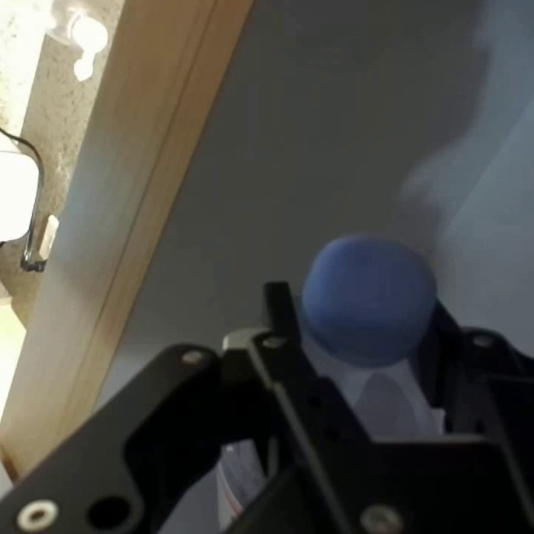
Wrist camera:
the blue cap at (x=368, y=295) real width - 3.6 centimetres.
